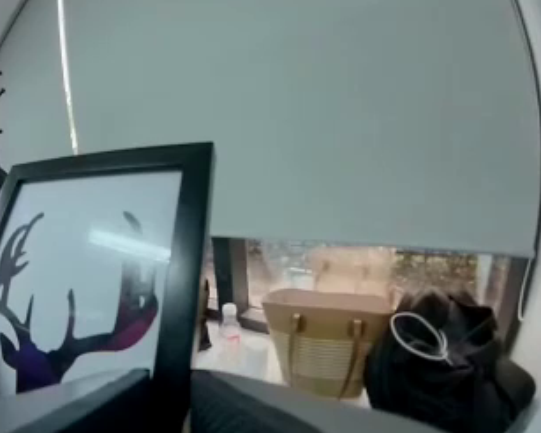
In the real scene, the spot at pixel [256, 363] and the spot at pixel [340, 101] are separated by 756 millimeters, point to point.
From where the picture was taken, the spot at pixel [344, 36] is about 639 millimeters away.
The photo places the spot at pixel [261, 120] at a depth of 751 millimeters.
The distance from the spot at pixel [344, 166] to the spot at pixel [189, 374] is 664 millimeters.
In this photo, of the spot at pixel [256, 363] and the spot at pixel [73, 11], the one closer to the camera is the spot at pixel [256, 363].
The z-distance from the camera to the spot at pixel [340, 101] is 674 millimeters.
Of the spot at pixel [189, 374] and the spot at pixel [344, 166], the more distant from the viewpoint is the spot at pixel [344, 166].
